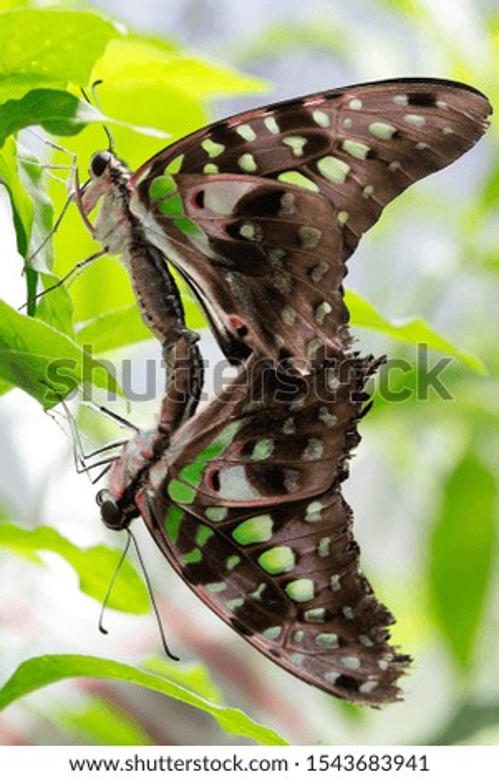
Report the depth value at the green leaf located at (463,556). Tell me briefly.
Around 46.1 cm.
